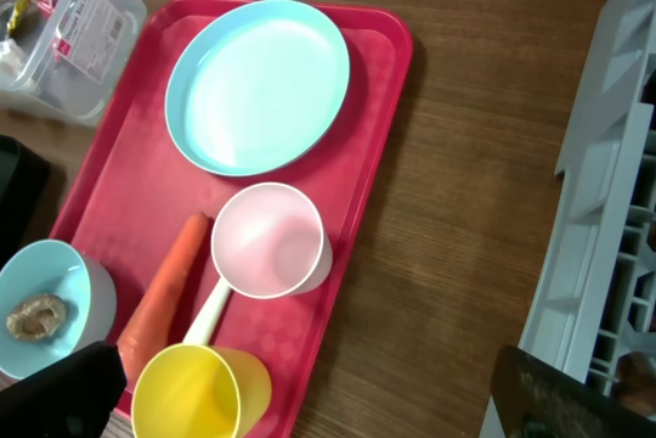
After turning this image 90 degrees to the left, is the carrot in the bottom or top half?
Answer:
bottom
In a 1x2 grid whose cells are indexed by increasing x, which cell contains the pale blue bowl located at 46,268, column 0 or column 1?
Answer:
column 0
Would you agree or disagree with calling it a mistake to say the carrot is right of the gripper from the camera's view?
Answer:
agree
Suppose the lens faces north horizontally: is the black tray located at 17,183 more to the west or east of the image centre?
Answer:
west
